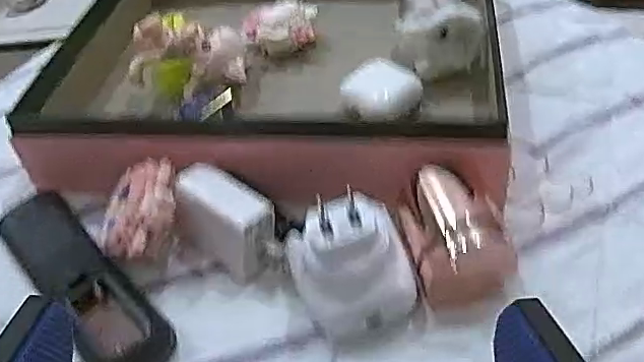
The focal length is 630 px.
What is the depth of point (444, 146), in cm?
28.7
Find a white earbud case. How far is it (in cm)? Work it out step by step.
Position in the image: (381, 88)
Endpoints: (340, 90), (422, 90)
Apparent span = 422 - 340 = 82 px
Physical span ~ 4.8 cm
Distance from the camera = focal length * physical span / apparent span = 630 * 4.8 / 82 = 36.9 cm
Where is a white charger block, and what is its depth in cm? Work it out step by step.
Position in the image: (227, 221)
Endpoints: (174, 179), (275, 259)
Apparent span = sqrt((275 - 174)**2 + (259 - 179)**2) = 129 px
Physical span ~ 6.4 cm
Distance from the camera = focal length * physical span / apparent span = 630 * 6.4 / 129 = 31.3 cm
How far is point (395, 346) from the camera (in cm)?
26.0
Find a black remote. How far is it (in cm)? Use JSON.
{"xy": [89, 290], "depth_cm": 29.5}
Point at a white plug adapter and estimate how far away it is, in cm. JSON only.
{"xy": [356, 272], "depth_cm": 25.1}
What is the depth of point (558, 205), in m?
0.301
